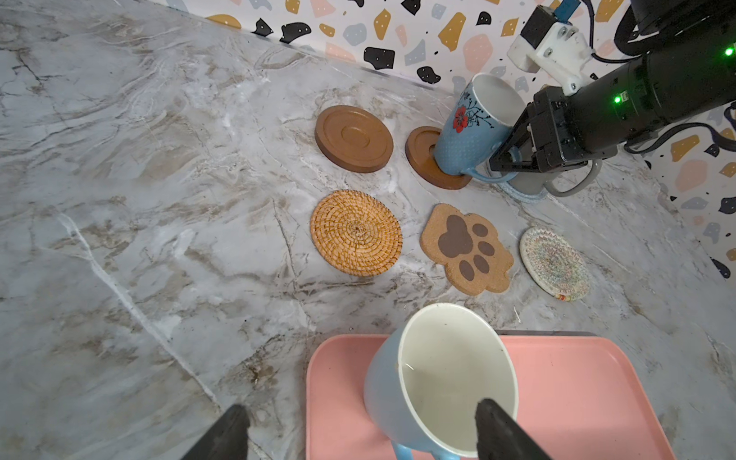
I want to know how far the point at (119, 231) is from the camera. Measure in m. ~0.262 m
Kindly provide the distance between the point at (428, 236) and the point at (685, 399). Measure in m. ~0.369 m
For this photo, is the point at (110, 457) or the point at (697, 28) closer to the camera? the point at (110, 457)
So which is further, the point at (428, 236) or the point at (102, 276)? the point at (428, 236)
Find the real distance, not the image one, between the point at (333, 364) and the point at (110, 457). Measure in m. ~0.159 m
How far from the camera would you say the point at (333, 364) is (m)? ~0.259 m
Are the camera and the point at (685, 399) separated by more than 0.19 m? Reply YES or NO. YES
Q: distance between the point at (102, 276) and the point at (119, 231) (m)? ~0.041 m
